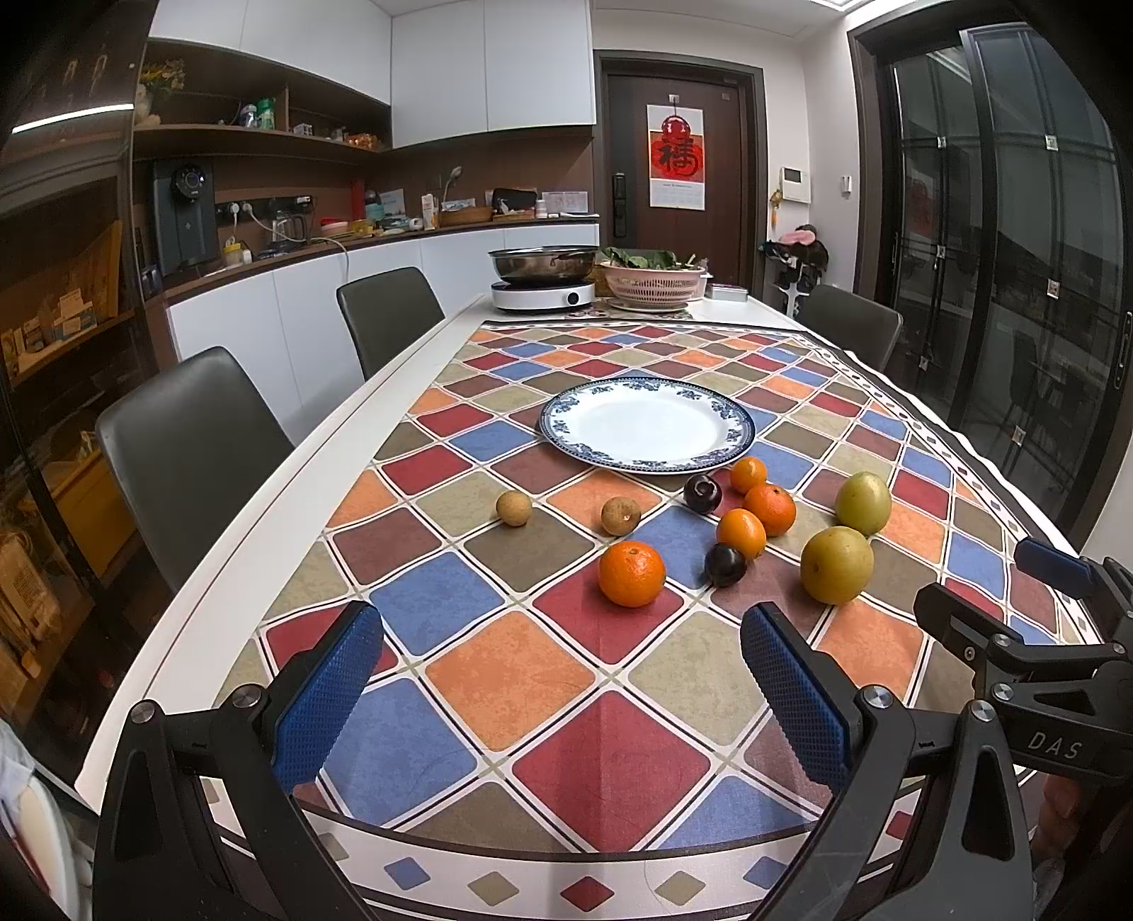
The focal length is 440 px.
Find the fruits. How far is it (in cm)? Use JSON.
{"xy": [632, 574], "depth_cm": 23.5}
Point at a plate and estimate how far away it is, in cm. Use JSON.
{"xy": [552, 429], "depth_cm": 42.1}
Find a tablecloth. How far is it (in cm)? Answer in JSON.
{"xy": [510, 667], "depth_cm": 21.8}
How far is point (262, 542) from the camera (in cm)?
30.5
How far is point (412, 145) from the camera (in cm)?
157.7
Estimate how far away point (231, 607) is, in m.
0.24
